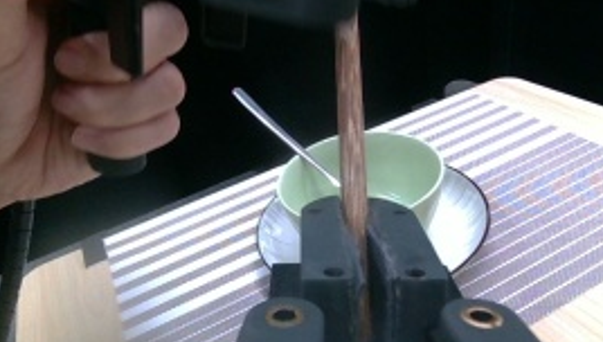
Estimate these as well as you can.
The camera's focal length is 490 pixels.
Tell me the distance from the viewpoint to the pale green bowl at (397, 172).
Options: 40.1 cm | 85.7 cm

40.1 cm

What depth does the camera see the spot at pixel (167, 154) at?
Options: 13.9 cm | 30.3 cm | 143.5 cm | 65.9 cm

143.5 cm

What distance is the spot at pixel (412, 284) from the camera at?
Options: 7.4 cm | 11.6 cm | 17.9 cm

7.4 cm

From the pale green bowl at (397, 172), how far is the spot at pixel (599, 210)?
Options: 25.2 cm | 60.5 cm | 16.3 cm | 39.1 cm

16.3 cm

Give the range difference of the spot at pixel (462, 120) relative to the spot at pixel (599, 210).
Options: 27.3 cm | 16.8 cm

16.8 cm

How far away does the spot at pixel (554, 104) sit from the point where this was shot?
Options: 37.1 cm | 17.4 cm | 54.1 cm | 25.4 cm

54.1 cm

From where this photo was taken, how far away is the spot at pixel (406, 41)?
Options: 163.4 cm | 235.5 cm

163.4 cm

